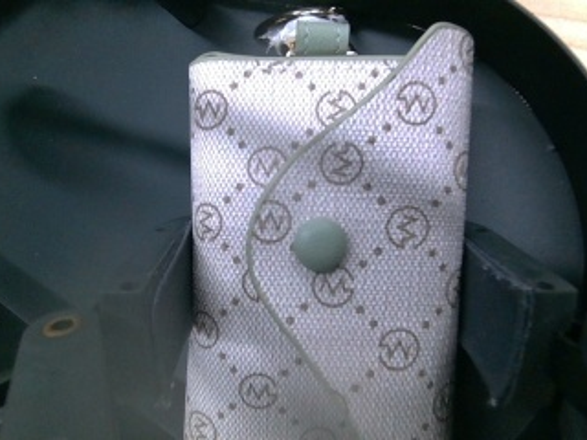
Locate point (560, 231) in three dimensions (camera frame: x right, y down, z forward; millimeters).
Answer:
(66, 3, 100)

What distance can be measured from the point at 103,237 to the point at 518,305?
0.140m

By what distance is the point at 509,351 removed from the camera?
2.71 inches

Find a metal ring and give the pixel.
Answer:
(296,22)

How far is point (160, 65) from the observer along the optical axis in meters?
0.150

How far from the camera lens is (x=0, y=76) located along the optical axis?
0.186 m

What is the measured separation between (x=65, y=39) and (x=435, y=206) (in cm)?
17.8

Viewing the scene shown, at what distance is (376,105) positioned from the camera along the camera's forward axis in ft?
0.249

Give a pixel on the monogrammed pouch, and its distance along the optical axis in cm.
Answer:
[332, 239], 7.7 cm

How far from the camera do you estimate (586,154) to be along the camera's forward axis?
0.092 metres

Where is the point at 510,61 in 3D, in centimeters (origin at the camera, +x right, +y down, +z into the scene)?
(5.5, -4.0, 10.1)

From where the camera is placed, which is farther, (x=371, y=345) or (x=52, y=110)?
(x=52, y=110)

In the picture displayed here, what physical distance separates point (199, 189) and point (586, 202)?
90 mm

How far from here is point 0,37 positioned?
0.189 m

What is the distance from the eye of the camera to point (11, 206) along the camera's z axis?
17.4 centimetres

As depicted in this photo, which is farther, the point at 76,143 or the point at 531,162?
the point at 76,143

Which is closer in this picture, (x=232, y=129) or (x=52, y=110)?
(x=232, y=129)

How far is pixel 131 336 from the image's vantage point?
0.065 meters

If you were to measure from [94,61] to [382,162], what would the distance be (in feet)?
0.474
